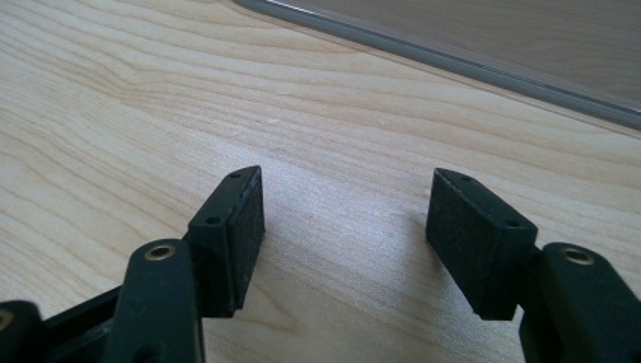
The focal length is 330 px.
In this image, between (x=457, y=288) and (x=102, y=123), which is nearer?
(x=457, y=288)

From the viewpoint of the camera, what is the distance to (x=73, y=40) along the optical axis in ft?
0.500

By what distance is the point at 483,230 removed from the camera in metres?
0.069

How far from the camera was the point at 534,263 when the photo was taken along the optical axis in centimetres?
6.5

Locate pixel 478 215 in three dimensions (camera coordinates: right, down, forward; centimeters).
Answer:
(3.4, 0.7, 7.0)

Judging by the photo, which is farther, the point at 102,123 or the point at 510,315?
the point at 102,123

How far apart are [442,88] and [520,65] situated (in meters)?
0.039

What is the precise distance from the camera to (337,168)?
4.66 inches

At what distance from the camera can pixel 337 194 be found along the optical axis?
113 millimetres

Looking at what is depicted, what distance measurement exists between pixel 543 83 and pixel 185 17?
167mm

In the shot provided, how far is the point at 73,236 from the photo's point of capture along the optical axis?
0.105m

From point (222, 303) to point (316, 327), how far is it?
35 millimetres

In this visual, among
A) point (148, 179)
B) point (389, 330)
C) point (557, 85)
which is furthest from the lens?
point (557, 85)

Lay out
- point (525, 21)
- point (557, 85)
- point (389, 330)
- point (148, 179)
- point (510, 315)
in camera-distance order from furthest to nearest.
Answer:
point (525, 21), point (557, 85), point (148, 179), point (389, 330), point (510, 315)

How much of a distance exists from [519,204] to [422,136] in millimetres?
41

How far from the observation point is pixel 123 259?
0.102 metres

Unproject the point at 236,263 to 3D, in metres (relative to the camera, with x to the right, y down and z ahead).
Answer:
(-0.017, 0.017, 0.068)

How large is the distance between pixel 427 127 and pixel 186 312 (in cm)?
10.8

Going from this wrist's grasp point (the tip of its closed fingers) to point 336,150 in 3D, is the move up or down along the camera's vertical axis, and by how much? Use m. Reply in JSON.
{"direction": "up", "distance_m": 0.018}

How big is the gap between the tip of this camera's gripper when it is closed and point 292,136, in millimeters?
33

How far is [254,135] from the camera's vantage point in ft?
0.411

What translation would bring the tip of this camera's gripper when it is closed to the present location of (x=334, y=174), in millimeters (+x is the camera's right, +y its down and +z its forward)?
(-4, -9, 5)

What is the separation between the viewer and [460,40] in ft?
0.495

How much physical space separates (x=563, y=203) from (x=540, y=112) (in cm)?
4.1

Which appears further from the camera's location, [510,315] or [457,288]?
[457,288]

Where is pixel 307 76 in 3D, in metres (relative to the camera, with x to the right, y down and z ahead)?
(-0.005, -0.045, 0.141)

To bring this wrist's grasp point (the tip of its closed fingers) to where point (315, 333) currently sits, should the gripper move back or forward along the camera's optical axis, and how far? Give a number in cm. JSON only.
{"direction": "back", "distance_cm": 2.1}
